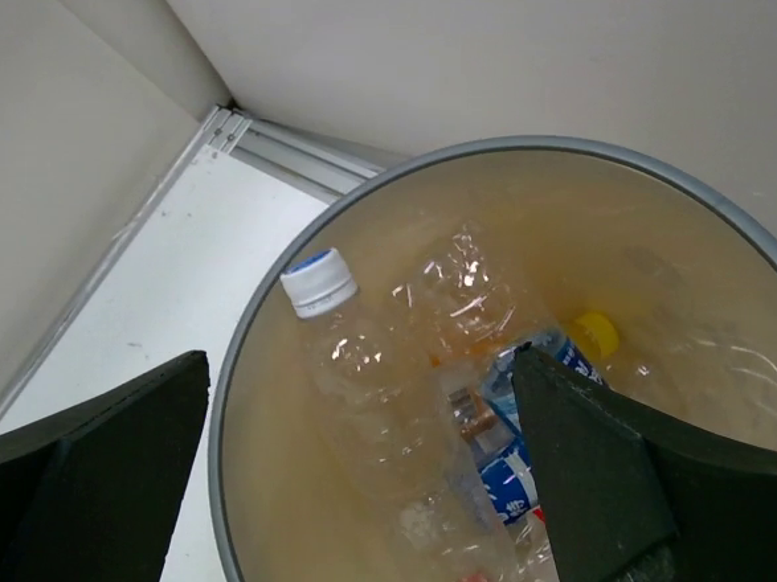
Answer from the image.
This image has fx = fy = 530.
Question: Is the gap between the fingertips and the bin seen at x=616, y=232 smaller than 88 mm? Reply YES or NO.
Answer: NO

